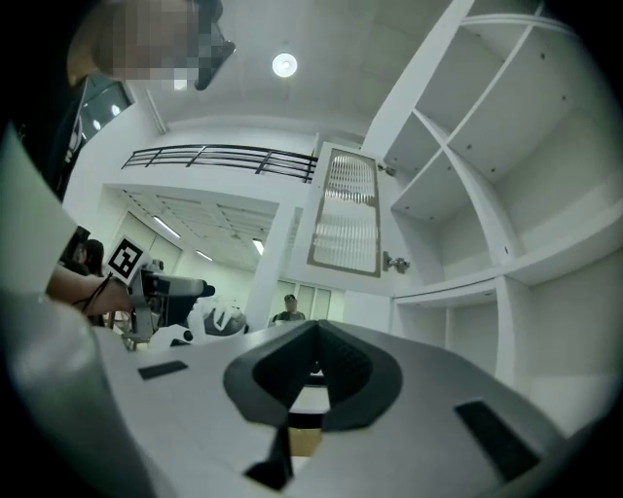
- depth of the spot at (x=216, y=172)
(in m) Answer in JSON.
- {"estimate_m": 1.868}
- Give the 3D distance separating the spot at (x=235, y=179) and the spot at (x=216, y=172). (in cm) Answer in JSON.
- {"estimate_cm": 39.7}
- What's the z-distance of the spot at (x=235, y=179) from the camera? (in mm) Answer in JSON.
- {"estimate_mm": 1860}
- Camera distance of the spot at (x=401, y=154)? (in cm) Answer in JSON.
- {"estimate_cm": 56.3}
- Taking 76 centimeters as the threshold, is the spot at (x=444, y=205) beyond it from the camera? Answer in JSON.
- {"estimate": false}
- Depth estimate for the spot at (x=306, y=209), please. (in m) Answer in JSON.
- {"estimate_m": 0.447}
